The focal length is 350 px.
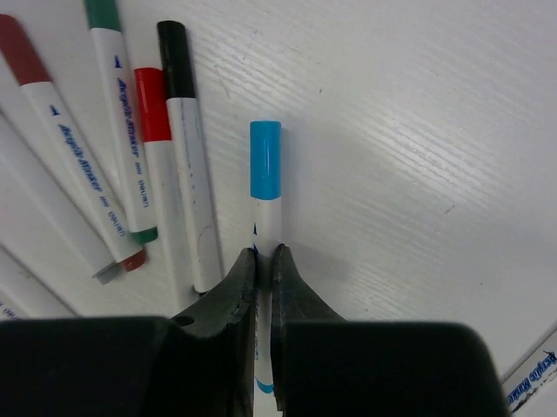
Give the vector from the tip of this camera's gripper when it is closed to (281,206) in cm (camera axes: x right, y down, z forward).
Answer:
(0.6, -2.1, 1.0)

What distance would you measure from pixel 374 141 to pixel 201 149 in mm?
77

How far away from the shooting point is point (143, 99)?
0.146m

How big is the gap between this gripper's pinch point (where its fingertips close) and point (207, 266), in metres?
0.035

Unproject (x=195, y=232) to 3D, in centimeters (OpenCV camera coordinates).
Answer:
(-4.0, 1.0, 16.1)

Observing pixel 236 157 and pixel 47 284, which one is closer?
pixel 236 157

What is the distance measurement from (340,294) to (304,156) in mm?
68

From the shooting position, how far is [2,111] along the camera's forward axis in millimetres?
158

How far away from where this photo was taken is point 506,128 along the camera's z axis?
0.145 m

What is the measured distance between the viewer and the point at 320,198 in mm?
157

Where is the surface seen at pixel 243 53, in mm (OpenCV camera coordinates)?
(-16, -67, 146)

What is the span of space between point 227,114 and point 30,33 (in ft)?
0.308

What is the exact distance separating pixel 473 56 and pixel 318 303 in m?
0.124

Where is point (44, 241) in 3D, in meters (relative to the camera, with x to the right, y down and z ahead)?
(-0.118, 0.016, 0.171)

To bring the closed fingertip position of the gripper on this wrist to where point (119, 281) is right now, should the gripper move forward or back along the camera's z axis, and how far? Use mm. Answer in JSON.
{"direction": "forward", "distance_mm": 23}

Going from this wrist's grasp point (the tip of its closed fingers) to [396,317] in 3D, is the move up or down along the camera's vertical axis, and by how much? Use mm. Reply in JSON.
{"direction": "down", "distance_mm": 33}

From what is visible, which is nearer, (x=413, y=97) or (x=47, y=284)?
(x=413, y=97)

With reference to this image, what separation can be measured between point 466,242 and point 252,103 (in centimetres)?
11.5

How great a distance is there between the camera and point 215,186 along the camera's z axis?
0.159 metres

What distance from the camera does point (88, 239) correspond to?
0.164m

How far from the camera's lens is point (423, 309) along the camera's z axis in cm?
16.4

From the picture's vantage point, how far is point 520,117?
0.471ft

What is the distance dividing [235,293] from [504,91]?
0.137m

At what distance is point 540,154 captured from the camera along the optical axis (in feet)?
0.479

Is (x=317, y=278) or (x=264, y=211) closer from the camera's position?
(x=264, y=211)
